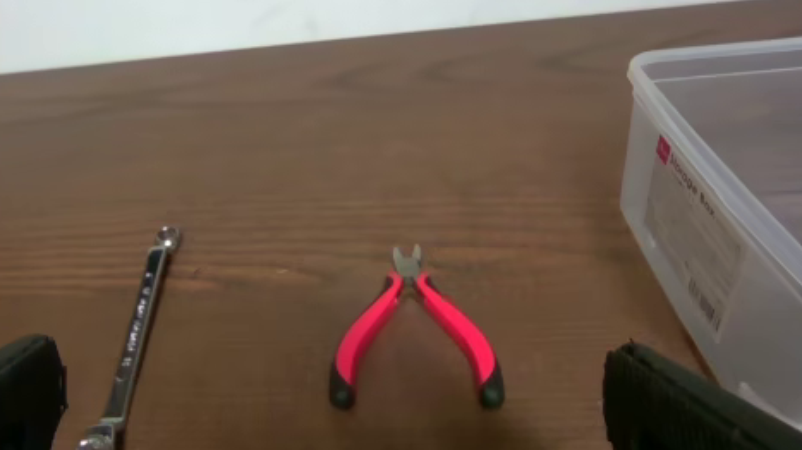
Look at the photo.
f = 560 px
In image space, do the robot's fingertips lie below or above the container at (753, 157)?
Below.
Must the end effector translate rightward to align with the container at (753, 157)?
Yes.
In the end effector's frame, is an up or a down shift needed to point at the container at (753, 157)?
Down.
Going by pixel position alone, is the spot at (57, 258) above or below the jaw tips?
Above.
